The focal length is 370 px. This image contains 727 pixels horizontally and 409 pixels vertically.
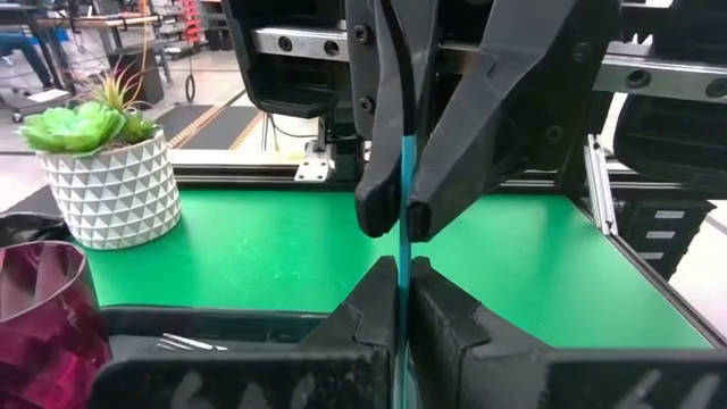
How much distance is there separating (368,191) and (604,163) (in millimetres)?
584

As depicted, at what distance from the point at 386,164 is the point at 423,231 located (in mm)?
24

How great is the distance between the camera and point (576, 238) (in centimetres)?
52.0

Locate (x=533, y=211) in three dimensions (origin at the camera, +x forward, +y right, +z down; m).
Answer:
(0.586, 0.266, 0.006)

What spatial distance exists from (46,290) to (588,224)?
655 mm

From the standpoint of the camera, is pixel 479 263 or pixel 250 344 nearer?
pixel 250 344

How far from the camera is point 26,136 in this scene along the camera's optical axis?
0.430 metres

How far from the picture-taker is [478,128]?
10.5 cm

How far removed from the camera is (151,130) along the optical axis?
513mm

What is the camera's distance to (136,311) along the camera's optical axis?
1.198 feet

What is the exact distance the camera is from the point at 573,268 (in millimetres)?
458

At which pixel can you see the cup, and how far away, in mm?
(41, 324), 250 mm

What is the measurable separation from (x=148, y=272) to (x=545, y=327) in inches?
18.54

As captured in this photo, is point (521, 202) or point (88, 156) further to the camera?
point (521, 202)

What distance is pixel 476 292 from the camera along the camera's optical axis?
0.422 meters

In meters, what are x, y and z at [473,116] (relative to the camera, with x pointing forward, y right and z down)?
(0.107, 0.031, -0.027)

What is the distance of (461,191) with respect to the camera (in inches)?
4.28

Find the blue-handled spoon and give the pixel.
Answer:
(404,170)

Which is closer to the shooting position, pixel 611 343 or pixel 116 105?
pixel 611 343
